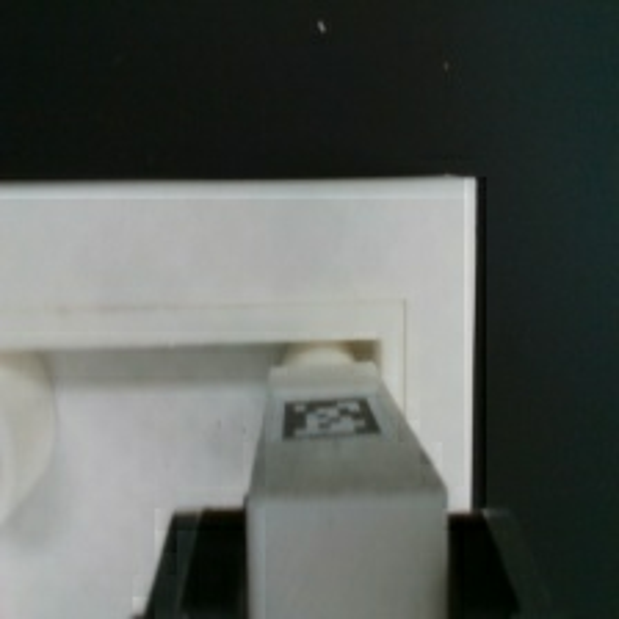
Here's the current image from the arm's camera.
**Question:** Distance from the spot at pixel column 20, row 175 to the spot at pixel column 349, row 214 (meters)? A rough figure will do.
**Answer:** 0.12 m

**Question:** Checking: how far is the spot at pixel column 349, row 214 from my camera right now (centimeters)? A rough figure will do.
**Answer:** 13 cm

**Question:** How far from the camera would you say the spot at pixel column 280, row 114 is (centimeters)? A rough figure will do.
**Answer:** 15 cm

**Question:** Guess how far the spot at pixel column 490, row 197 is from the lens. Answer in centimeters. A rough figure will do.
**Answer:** 16 cm

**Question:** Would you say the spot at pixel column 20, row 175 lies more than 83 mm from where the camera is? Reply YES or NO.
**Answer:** YES

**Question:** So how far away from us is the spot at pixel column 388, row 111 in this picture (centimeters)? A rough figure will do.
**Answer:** 15 cm

